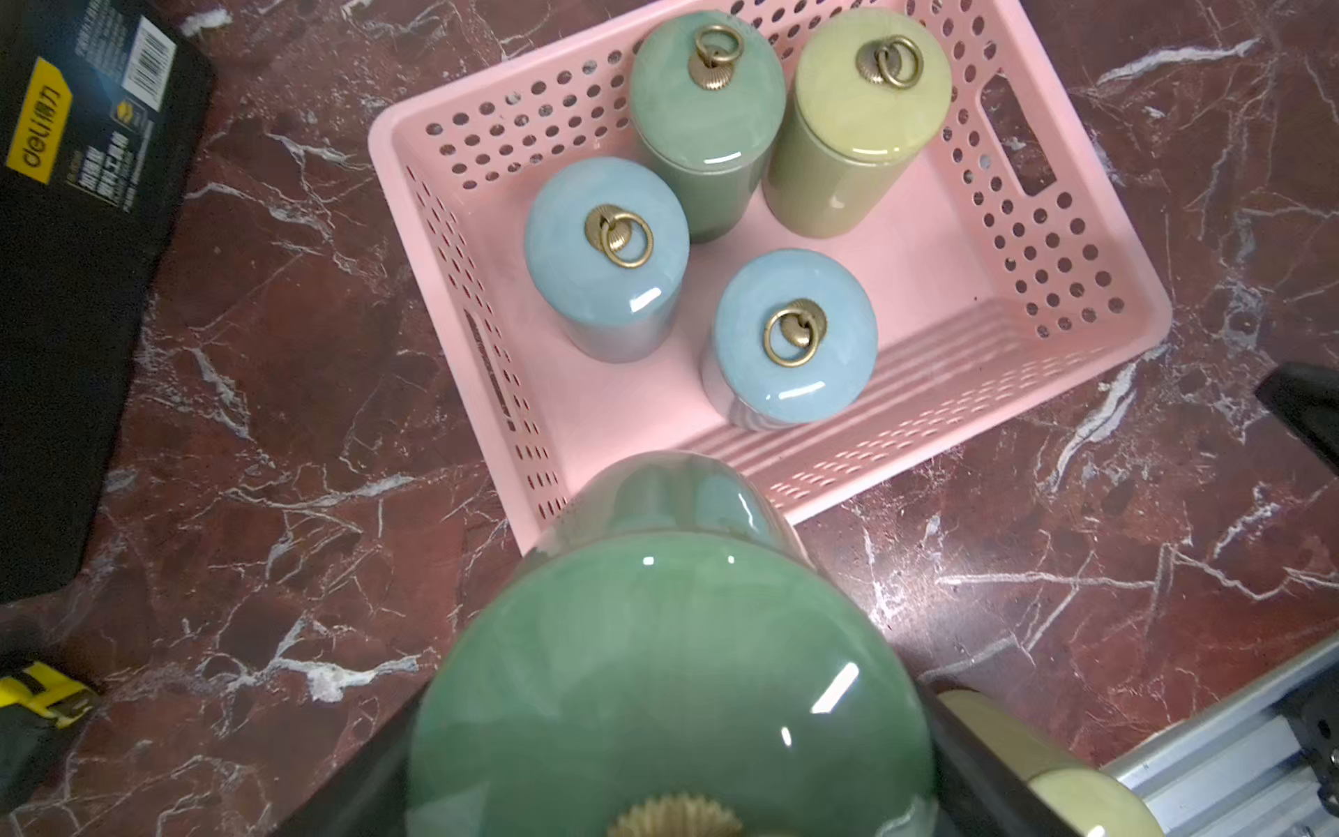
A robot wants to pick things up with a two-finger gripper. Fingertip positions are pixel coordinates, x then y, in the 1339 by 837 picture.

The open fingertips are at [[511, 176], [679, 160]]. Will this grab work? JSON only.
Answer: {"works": false, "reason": "slips"}

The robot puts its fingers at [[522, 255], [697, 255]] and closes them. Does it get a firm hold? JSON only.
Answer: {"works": true}

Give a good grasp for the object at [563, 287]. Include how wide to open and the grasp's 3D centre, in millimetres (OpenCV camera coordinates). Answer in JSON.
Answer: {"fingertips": [[523, 274], [695, 236]], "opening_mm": 90, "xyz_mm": [-30, -77, 241]}

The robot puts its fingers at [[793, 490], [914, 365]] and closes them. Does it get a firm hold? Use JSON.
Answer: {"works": false, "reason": "slips"}

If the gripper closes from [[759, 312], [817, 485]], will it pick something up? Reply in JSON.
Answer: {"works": false, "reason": "finger_hits_object"}

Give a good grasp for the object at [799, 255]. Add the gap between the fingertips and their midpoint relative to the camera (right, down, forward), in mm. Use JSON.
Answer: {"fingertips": [[729, 272], [847, 414]], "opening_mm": 90, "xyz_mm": [61, -35, 239]}

